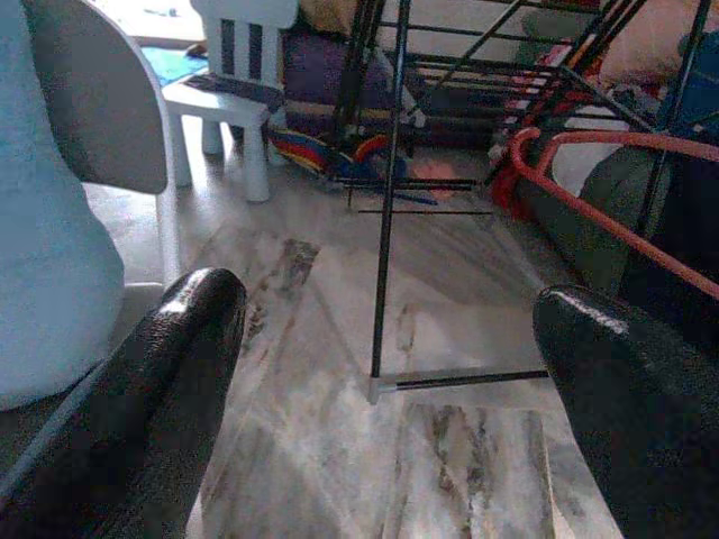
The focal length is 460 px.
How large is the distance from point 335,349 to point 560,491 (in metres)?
0.516

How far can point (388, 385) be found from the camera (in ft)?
3.023

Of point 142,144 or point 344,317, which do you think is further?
point 344,317

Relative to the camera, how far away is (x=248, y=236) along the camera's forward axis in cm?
123.7

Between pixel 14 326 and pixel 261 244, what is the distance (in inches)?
32.80

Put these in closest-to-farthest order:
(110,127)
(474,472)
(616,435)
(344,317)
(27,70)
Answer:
1. (616,435)
2. (27,70)
3. (110,127)
4. (474,472)
5. (344,317)

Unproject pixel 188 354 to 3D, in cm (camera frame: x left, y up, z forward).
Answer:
(2.7, -1.3, 7.1)

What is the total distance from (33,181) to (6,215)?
0.034 m

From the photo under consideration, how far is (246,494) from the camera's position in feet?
2.522

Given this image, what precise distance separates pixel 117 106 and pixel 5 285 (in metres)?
0.186

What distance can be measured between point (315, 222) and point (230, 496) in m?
0.761

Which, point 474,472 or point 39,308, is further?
point 474,472

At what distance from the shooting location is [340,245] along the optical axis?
126.5 centimetres

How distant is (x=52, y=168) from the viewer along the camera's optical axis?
386mm

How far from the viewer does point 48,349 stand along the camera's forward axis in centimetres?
41.4

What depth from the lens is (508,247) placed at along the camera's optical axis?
4.520ft

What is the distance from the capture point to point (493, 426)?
3.063 feet

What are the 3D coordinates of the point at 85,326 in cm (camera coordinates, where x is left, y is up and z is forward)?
(26.0, -5.3, 42.5)

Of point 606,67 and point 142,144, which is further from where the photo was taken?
point 606,67

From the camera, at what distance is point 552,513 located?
82.2 cm

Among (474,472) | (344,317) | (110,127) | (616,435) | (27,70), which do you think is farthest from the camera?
(344,317)

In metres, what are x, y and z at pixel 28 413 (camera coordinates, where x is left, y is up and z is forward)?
(0.321, -0.138, 0.435)

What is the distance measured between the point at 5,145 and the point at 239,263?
0.806 meters
